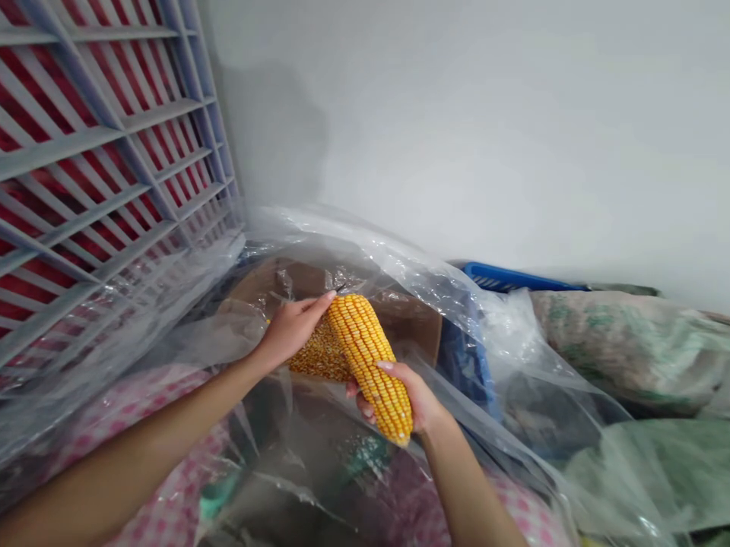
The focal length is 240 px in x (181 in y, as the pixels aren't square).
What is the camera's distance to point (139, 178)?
0.217m

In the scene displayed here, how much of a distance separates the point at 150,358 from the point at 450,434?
347mm

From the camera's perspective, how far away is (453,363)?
436 millimetres

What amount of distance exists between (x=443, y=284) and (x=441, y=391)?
8.44 inches

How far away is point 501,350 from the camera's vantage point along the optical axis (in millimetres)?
425

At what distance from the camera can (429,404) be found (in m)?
0.263

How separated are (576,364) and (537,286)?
0.245 meters

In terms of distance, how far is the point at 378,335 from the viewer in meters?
0.274

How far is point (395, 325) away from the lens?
0.782m

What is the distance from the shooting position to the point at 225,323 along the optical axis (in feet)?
1.209

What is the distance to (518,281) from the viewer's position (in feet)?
2.058

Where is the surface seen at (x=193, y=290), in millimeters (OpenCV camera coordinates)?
(-194, 26, 266)

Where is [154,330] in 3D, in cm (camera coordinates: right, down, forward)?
(-20.4, 7.3, 22.6)

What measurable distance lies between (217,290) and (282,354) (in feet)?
1.011

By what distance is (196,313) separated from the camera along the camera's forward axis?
1.429ft

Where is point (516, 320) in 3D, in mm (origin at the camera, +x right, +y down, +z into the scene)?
(300, 123, 479)

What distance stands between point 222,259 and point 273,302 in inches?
7.25
